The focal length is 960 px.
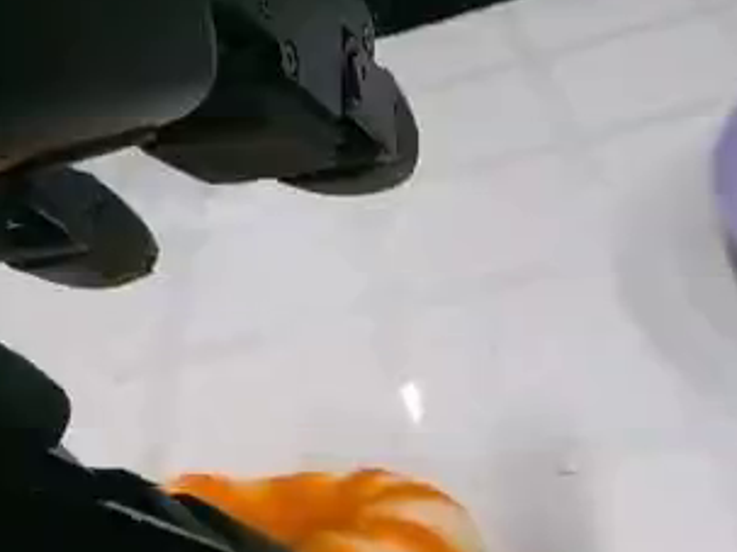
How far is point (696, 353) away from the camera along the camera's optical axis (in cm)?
31.1

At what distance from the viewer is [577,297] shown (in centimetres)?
34.6

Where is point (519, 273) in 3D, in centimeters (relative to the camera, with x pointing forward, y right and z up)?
(36.6, 5.4, 0.0)

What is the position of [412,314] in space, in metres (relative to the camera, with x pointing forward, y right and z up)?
(0.361, 0.015, -0.015)

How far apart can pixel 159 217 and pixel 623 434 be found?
265mm

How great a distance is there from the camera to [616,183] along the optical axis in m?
0.398

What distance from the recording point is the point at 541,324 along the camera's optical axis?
340 mm

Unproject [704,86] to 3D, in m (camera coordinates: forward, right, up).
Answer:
(0.440, 0.141, 0.080)

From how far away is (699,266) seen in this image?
344 millimetres

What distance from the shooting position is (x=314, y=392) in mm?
339

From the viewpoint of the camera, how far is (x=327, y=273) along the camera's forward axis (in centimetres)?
39.7

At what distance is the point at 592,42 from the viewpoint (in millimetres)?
503

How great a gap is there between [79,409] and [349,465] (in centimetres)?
12.2

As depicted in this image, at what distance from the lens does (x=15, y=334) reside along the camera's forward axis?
0.419 m

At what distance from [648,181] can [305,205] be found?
14.7 cm

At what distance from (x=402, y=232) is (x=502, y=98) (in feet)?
0.357
